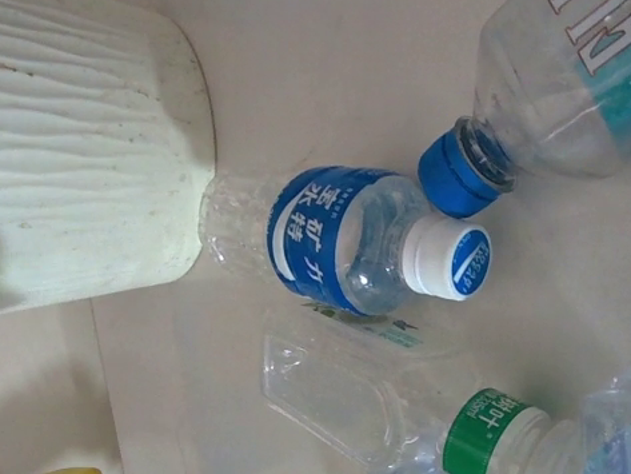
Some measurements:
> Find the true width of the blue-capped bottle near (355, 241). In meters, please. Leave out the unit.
0.058
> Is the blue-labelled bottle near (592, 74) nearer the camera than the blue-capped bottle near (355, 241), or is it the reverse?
blue-labelled bottle
